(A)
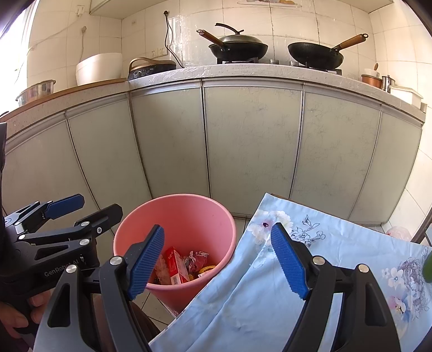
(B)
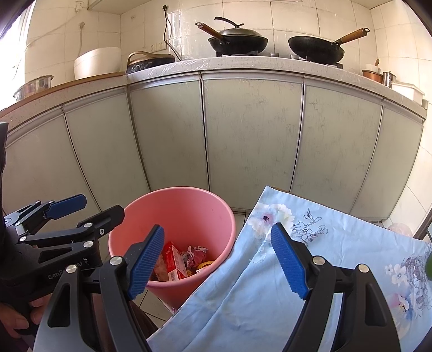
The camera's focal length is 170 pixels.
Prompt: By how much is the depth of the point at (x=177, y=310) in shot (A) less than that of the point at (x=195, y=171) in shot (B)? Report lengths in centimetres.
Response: 55.1 centimeters.

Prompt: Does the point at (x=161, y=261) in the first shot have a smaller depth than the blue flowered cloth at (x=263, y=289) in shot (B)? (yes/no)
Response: No.

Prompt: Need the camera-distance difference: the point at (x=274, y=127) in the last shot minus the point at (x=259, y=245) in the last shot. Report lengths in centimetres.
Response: 40.0 centimeters.

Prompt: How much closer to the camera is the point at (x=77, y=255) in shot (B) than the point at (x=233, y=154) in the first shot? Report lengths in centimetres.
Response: 67.5 centimeters.

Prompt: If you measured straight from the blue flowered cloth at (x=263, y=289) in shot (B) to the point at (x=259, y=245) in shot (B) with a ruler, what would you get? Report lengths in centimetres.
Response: 7.1 centimeters.

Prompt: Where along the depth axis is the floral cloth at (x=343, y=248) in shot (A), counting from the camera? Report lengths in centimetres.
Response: 22.2 centimeters.

